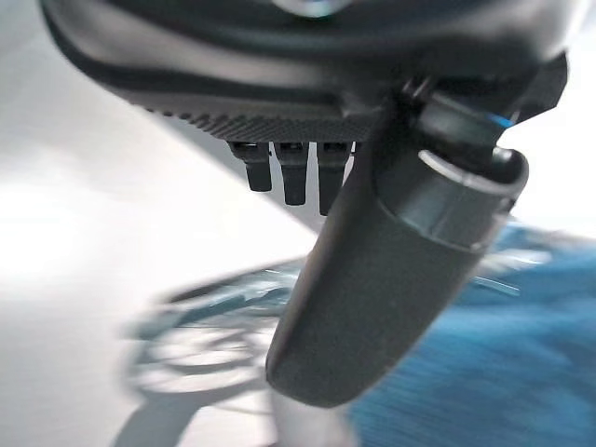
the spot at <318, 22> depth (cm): 4.1
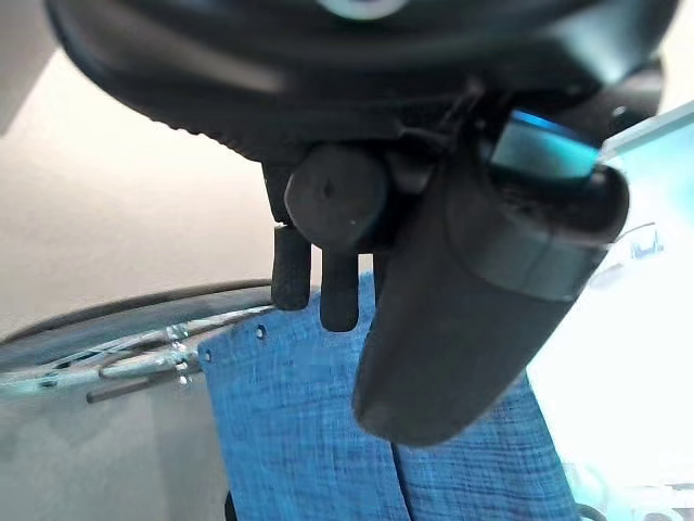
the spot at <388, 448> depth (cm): 18.1
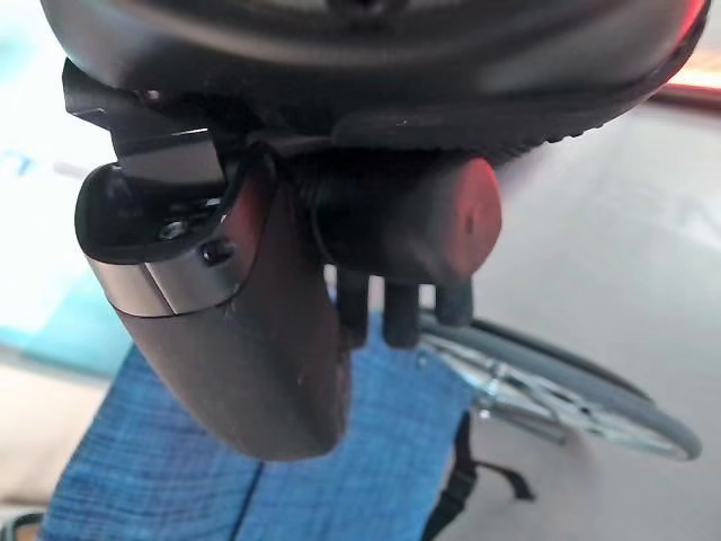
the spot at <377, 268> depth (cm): 8.1
